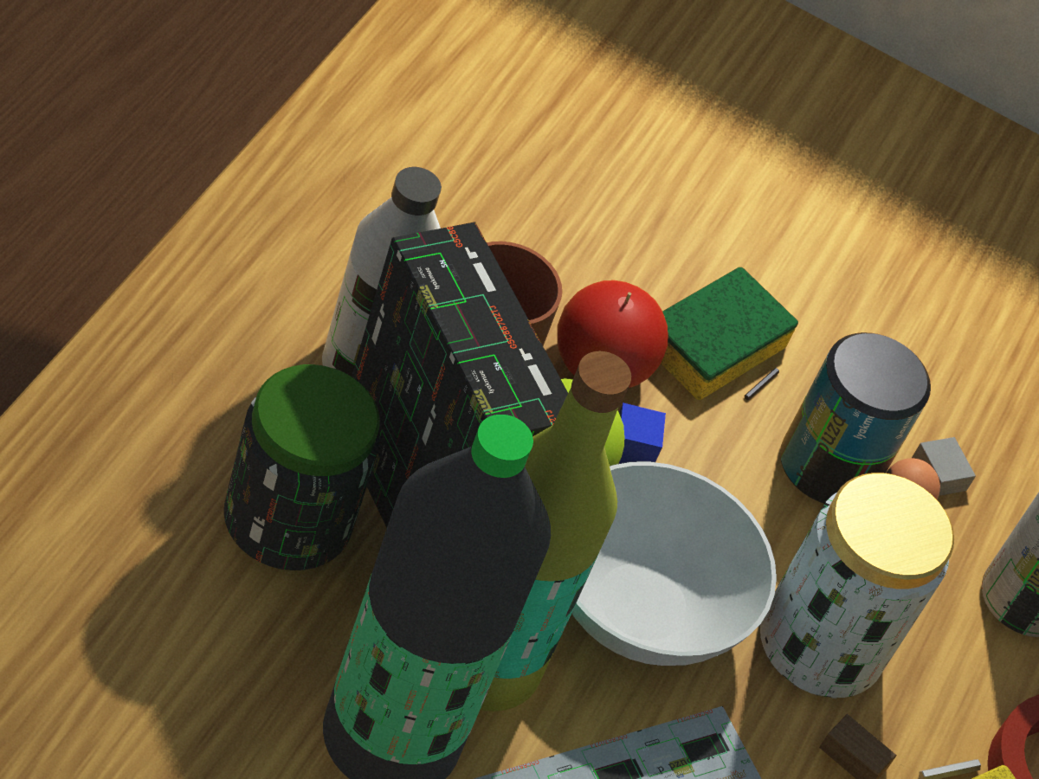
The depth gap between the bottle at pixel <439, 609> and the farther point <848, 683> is 0.8 feet.
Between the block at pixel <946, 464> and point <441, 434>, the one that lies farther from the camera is the block at pixel <946, 464>.
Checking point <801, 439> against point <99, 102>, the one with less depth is point <801, 439>.
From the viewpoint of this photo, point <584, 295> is 5.7 feet away.
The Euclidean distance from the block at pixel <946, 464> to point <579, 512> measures 1.4 feet.
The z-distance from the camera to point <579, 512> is 4.7 feet.
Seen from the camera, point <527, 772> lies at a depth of 5.1 feet.
